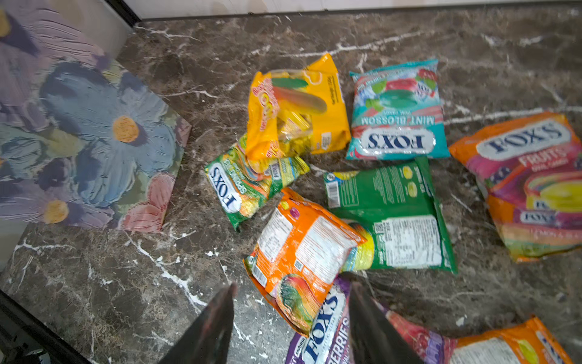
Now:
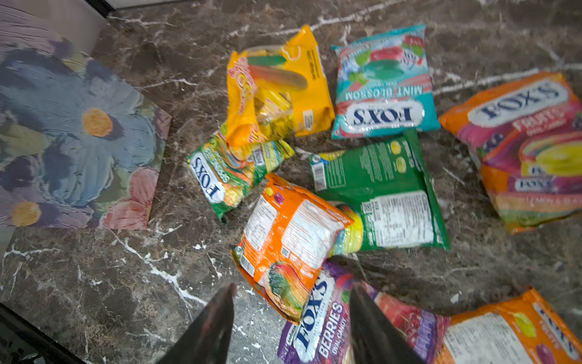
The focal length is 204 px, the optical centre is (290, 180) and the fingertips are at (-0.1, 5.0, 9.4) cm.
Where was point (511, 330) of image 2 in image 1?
[515, 356]
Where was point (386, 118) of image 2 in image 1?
[399, 144]
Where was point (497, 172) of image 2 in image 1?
[503, 203]
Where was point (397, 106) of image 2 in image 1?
[410, 133]
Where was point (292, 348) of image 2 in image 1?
[300, 360]
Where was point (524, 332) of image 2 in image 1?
[527, 359]
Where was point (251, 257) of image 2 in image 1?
[264, 267]
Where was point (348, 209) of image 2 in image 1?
[361, 228]
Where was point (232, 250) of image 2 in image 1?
[244, 259]
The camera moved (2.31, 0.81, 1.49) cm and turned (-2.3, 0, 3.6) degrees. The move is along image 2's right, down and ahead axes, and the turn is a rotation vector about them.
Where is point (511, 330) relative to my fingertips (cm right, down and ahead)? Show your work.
In image 1: (515, 356)
Lens distortion: small
Without the rotation = (515, 356) rotated by (2.3, 0, -3.6) degrees = (518, 328)
Shift in x = 518 - 511 = 7 px, too small to triangulate
Depth by eye ~ 19.0 cm
Right of the camera ~ 20.7 cm
Down from the camera ~ 13.1 cm
Offset = (right, down, depth) - fingertips = (20.7, 13.1, 19.0) - (-0.1, 5.0, 9.4) = (20.8, 8.1, 9.6) cm
Would closing now pinch that exact spot? no
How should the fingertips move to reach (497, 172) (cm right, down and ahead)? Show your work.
In image 1: (503, 203)
Lens distortion: small
Without the rotation = (503, 203) rotated by (2.3, 0, -3.6) degrees = (503, 181)
Shift in y = 181 - 172 = 9 px, too small to triangulate
Depth by eye ~ 21.5 cm
Right of the camera = (x - centre x) * depth / focal length = (497 - 290) * 21.5 / 204 = 21.8 cm
Down from the camera = (y - centre y) * depth / focal length = (172 - 180) * 21.5 / 204 = -0.8 cm
Offset = (right, down, depth) - fingertips = (21.8, -0.8, 21.5) - (-0.1, 5.0, 9.4) = (21.9, -5.8, 12.1) cm
Would closing now pinch that exact spot? no
